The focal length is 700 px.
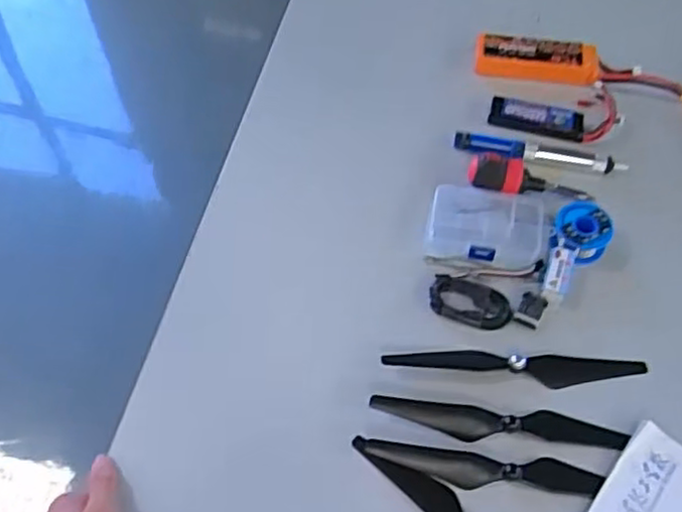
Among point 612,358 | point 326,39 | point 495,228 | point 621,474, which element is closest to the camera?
point 621,474

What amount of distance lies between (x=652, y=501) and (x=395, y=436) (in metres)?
0.210

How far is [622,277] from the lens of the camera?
64.3cm

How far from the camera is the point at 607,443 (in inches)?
22.15

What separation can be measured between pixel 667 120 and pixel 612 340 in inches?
10.60

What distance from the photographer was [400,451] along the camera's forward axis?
56.3 centimetres

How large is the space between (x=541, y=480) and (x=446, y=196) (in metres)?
0.282

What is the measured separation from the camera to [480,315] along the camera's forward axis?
0.626 meters

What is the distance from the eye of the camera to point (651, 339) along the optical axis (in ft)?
1.994

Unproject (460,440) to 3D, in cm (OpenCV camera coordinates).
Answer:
(9.9, 15.3, 56.9)

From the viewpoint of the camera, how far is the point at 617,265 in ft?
2.130

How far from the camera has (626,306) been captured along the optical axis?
0.627 metres

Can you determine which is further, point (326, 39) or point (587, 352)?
point (326, 39)

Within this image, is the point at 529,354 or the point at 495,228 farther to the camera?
the point at 495,228

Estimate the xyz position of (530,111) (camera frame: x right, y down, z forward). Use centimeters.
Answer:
(19.7, -15.0, 72.8)

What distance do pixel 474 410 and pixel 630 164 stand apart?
317mm

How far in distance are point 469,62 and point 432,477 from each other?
469mm

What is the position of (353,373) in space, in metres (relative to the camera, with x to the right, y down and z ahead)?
(0.011, 0.102, 0.602)

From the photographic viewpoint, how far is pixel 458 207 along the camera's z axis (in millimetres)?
683

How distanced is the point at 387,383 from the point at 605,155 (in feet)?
1.083

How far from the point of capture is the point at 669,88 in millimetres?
738

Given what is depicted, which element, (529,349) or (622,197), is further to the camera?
(622,197)

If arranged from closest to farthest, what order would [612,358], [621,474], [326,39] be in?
[621,474]
[612,358]
[326,39]
